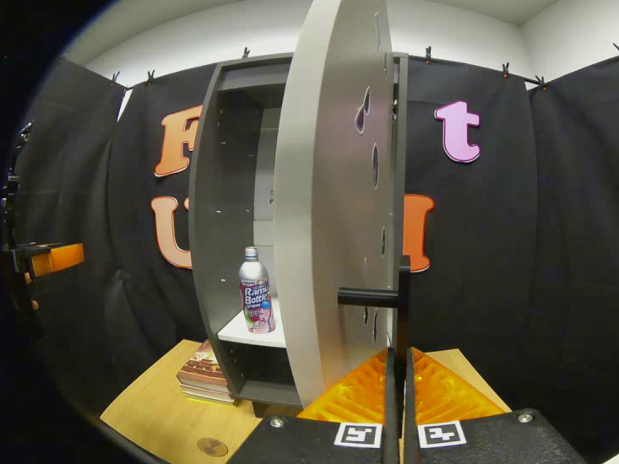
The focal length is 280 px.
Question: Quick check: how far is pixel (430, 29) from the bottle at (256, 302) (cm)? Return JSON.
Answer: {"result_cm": 190.7}

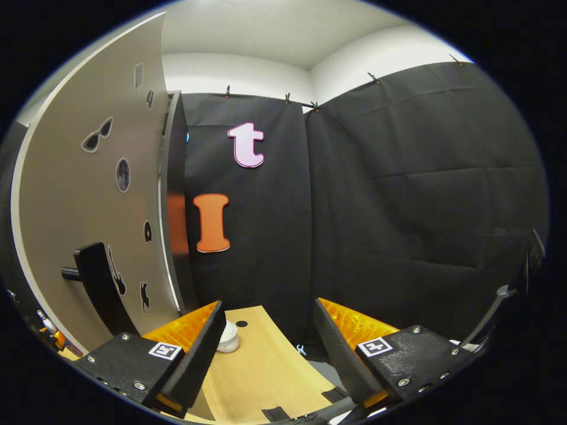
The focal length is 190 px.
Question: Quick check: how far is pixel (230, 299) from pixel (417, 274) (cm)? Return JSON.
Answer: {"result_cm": 88.6}

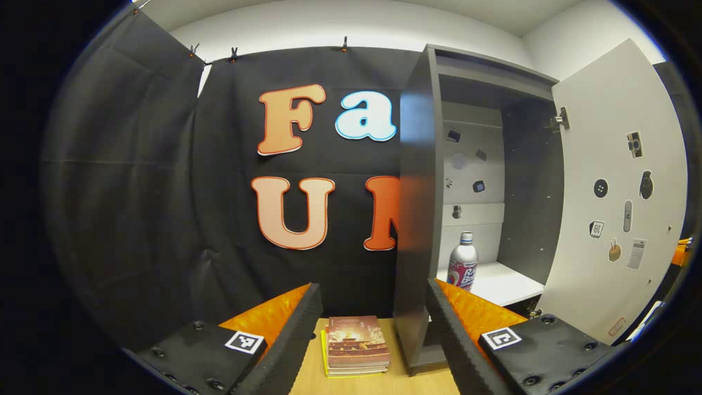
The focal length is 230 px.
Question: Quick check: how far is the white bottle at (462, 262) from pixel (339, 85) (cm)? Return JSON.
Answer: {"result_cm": 87.9}

